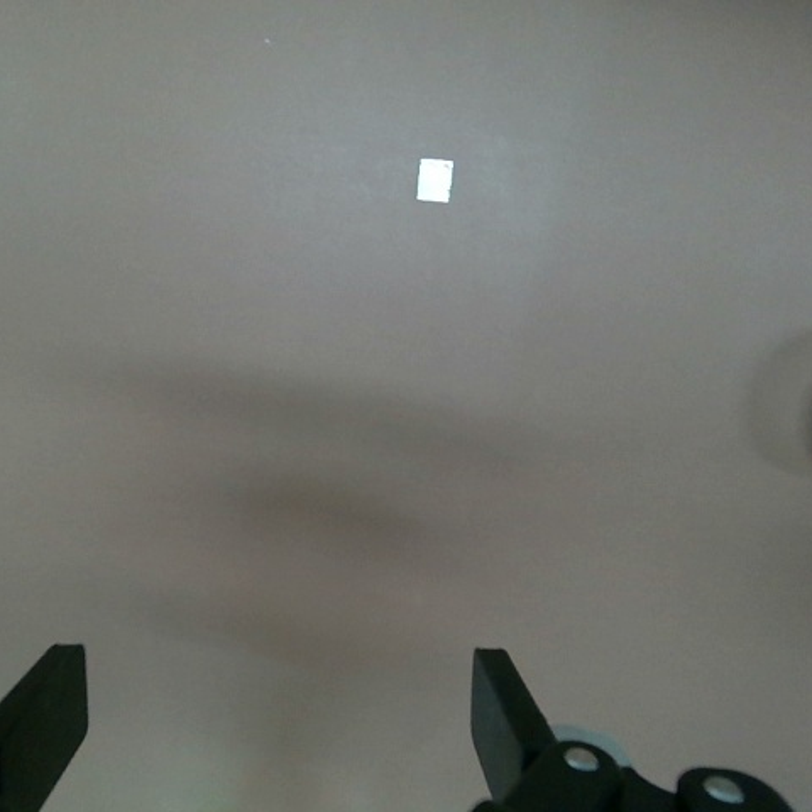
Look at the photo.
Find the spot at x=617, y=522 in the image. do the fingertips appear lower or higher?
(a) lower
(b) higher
a
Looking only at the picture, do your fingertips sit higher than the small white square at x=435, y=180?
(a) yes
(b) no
b
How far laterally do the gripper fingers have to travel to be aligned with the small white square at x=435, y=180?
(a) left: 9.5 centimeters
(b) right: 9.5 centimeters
b
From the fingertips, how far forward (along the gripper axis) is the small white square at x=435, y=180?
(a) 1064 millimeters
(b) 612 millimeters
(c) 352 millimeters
c
